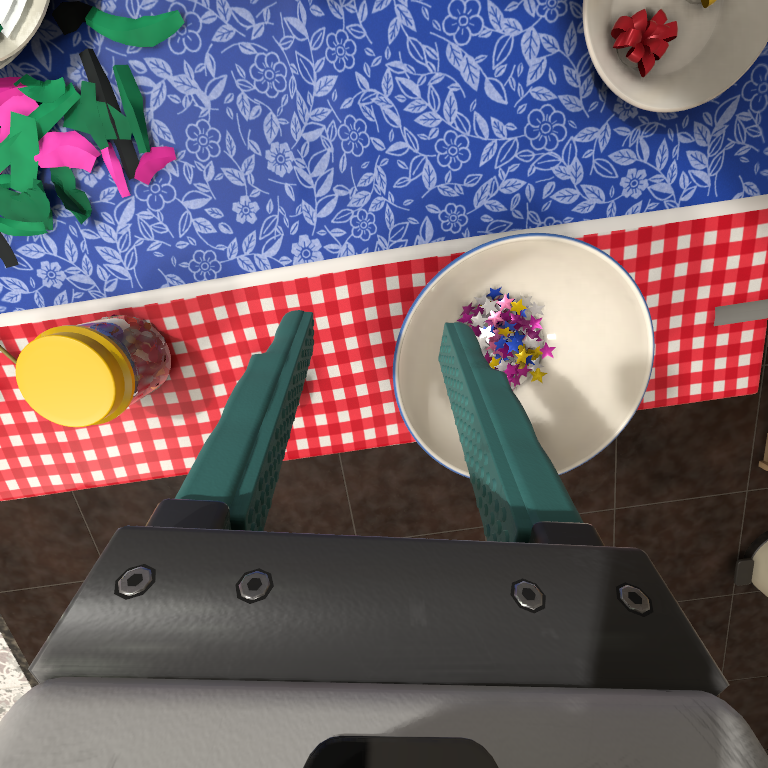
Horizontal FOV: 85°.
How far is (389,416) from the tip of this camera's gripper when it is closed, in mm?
159

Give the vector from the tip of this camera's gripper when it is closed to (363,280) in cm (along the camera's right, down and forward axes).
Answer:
(-1.2, -5.3, 12.1)

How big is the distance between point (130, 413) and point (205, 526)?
294mm

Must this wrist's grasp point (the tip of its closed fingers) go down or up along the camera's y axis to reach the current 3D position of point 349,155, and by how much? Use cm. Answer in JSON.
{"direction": "up", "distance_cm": 12.6}

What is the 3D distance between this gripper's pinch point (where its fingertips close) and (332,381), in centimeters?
14.8

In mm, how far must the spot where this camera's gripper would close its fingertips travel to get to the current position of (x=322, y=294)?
137

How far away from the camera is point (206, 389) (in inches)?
12.22

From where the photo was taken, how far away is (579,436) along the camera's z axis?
269 mm

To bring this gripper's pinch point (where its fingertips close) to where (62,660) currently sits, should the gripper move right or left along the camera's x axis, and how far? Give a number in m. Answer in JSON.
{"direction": "left", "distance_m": 0.033}

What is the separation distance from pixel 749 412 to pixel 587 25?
1.323m

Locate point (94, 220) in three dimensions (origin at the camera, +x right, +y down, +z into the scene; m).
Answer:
(-0.191, -0.108, 0.274)

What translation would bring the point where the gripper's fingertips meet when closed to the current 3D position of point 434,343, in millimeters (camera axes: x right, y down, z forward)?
(37, -8, 117)

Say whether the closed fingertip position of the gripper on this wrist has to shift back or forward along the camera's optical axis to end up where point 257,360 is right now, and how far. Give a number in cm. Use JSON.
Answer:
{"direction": "back", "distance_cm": 4.3}

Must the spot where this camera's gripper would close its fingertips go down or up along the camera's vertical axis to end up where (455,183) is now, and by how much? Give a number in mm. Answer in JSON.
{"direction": "up", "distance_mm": 112}

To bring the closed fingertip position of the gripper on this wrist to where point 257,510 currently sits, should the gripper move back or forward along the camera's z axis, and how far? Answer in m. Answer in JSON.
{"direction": "back", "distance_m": 0.083}

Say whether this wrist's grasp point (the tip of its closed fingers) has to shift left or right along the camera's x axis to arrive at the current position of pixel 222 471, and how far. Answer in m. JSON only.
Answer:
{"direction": "left", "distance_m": 0.030}

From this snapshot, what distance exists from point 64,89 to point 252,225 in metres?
0.128

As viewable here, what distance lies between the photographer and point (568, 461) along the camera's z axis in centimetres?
26.1

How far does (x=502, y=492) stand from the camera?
0.293 feet

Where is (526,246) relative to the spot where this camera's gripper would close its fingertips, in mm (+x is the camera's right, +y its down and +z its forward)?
(82, -58, 66)
